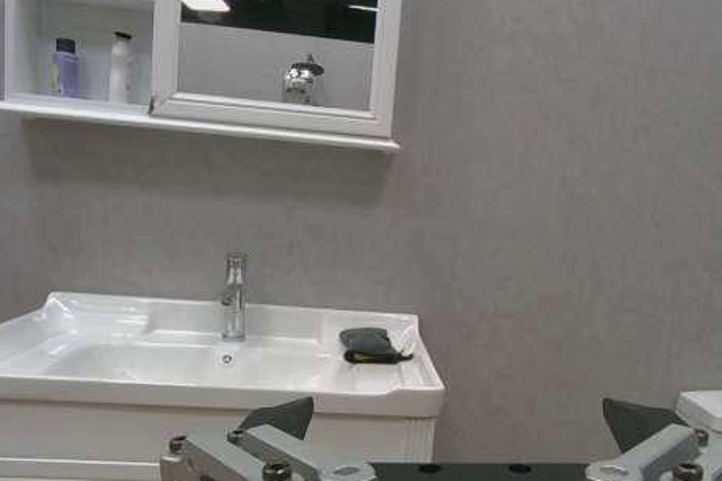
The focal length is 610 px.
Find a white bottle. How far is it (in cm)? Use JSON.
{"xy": [121, 54], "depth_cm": 114.6}
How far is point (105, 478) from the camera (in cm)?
87.5
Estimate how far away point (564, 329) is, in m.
1.335
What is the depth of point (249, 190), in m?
1.241
